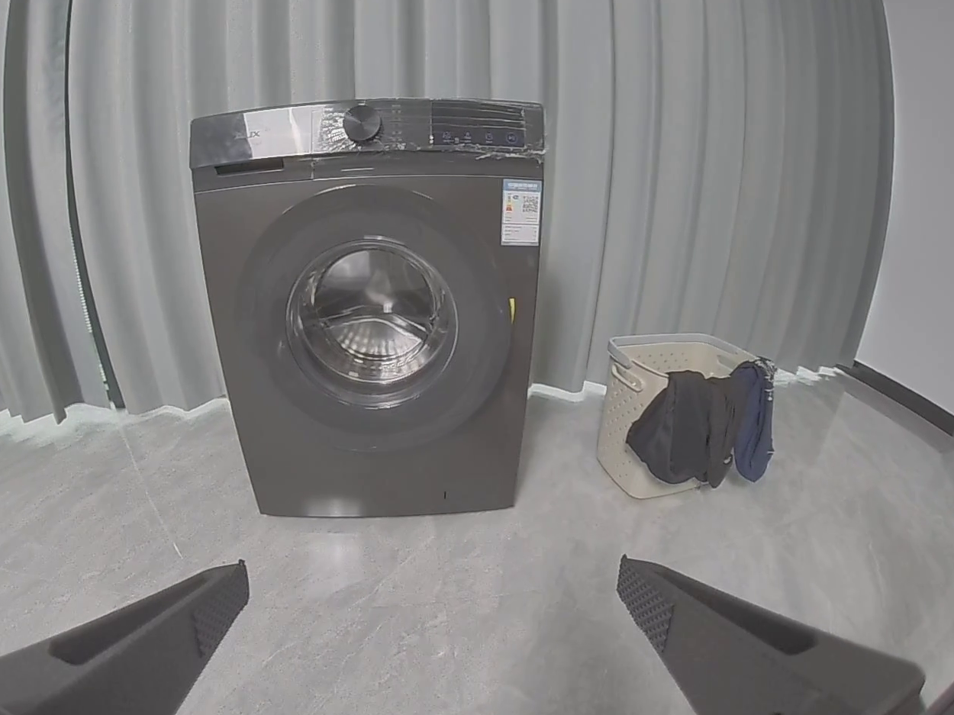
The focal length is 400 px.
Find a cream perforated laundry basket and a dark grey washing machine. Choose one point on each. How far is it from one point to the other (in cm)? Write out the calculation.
Cream perforated laundry basket: pixel (697, 351), depth ≈ 100.8 cm
Dark grey washing machine: pixel (366, 233), depth ≈ 60.6 cm
Offset across the image ≈ 89.4 cm
Depth offset = 100.8 − 60.6 = 40.2 cm
Distance = √(offset across the image² + depth offset²) = √(89.4² + 40.2²) = 98.0 cm
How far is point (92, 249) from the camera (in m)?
1.03
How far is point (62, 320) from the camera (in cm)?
111.5
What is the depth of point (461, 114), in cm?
55.8
